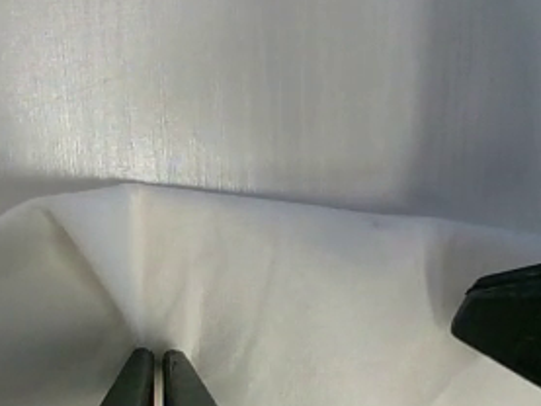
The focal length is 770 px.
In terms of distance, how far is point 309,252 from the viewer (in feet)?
0.533

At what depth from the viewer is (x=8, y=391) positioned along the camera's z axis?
5.26 inches

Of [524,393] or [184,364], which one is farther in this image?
[524,393]

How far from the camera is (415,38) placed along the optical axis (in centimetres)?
16.9

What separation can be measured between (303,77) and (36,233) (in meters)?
0.061

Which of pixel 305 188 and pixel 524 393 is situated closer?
pixel 305 188

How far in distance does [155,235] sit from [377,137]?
0.054m

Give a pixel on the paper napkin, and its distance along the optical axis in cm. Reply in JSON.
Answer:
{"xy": [297, 289], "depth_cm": 16.3}

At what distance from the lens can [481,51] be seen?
0.180 meters

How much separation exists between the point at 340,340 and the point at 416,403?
0.035 m

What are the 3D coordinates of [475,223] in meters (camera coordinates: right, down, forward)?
(0.048, 0.005, 0.189)

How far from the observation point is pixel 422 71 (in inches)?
6.76

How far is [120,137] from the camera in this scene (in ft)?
0.450

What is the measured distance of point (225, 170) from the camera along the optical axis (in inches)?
5.91

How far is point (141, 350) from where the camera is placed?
14.6 centimetres

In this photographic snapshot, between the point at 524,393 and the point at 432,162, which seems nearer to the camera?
the point at 432,162

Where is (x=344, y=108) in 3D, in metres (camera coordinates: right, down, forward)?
(0.015, -0.019, 0.163)

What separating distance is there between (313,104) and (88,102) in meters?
0.047
